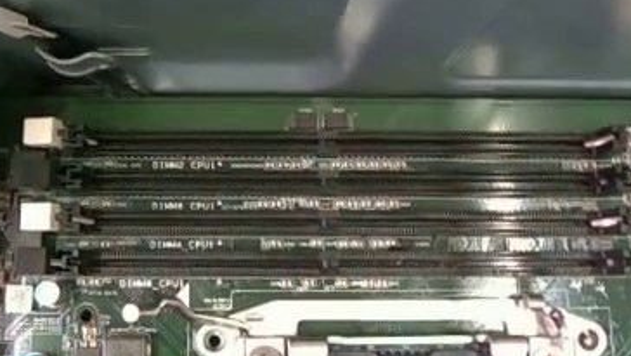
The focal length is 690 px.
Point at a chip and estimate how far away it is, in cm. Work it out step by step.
Location: (129, 349)
Opposite edges: (104, 352), (148, 352)
Span in pixels = 148 − 104 = 44 px
Actual span ≈ 1.0 cm
Distance = focal length × actual span / span in pixels = 690 × 1.0 / 44 = 15.7 cm
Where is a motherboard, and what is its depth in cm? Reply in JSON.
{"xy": [59, 292], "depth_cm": 16.6}
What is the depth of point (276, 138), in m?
0.179
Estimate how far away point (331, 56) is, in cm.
16.2
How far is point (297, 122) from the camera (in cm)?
18.0
